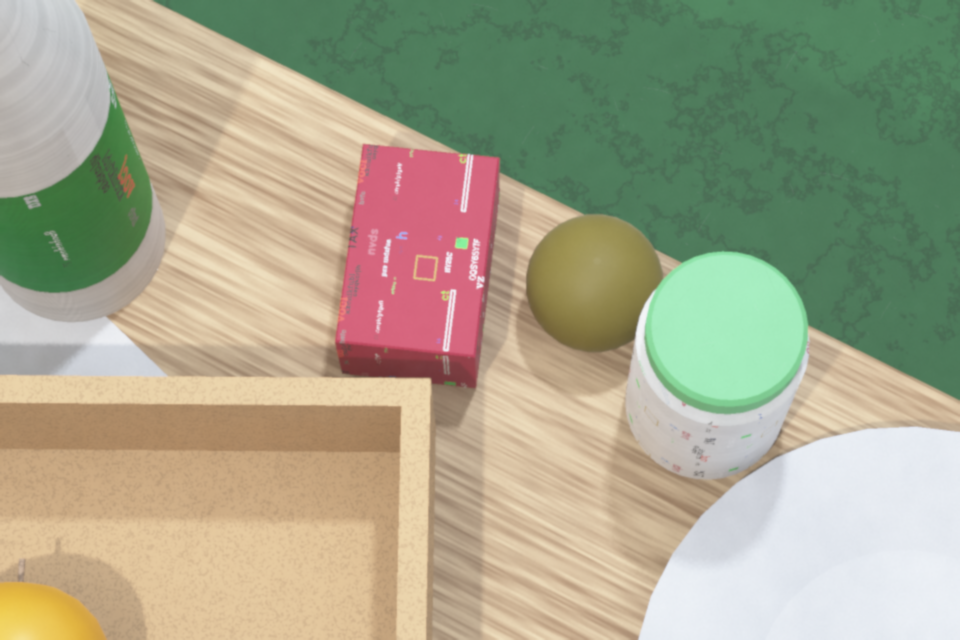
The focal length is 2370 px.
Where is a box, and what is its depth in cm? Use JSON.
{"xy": [418, 265], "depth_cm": 95.7}
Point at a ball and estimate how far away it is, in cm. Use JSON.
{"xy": [592, 282], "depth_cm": 94.5}
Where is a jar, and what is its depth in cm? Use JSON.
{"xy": [716, 364], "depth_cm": 87.7}
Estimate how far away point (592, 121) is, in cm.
185.9
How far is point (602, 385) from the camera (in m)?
0.990
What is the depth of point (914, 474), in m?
0.963
